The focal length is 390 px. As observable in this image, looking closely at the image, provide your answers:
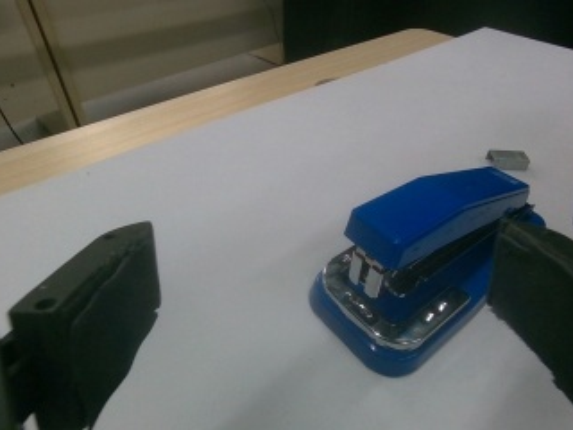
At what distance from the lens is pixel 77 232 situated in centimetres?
21.4

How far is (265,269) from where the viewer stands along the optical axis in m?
0.20

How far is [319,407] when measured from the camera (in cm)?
14.6

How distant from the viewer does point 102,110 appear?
133.5cm

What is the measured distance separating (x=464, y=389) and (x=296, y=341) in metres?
0.07

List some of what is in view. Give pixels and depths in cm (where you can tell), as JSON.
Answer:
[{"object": "stapler", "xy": [419, 260]}, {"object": "small grey staple block", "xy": [507, 158], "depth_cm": 26.0}]

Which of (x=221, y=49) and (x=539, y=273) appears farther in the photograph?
(x=221, y=49)

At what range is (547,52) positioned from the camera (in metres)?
0.42

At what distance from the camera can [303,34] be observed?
1.17 m

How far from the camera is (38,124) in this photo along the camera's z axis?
4.201 feet

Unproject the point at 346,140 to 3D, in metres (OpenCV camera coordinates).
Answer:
(0.044, -0.055, 0.287)

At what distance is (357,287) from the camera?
16.6cm

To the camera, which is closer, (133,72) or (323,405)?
(323,405)

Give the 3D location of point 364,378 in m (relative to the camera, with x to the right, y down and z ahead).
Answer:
(0.031, 0.065, 0.154)

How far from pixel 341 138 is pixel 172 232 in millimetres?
144

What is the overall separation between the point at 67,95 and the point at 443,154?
1.30 m

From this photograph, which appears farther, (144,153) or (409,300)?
(144,153)

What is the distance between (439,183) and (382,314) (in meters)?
0.06
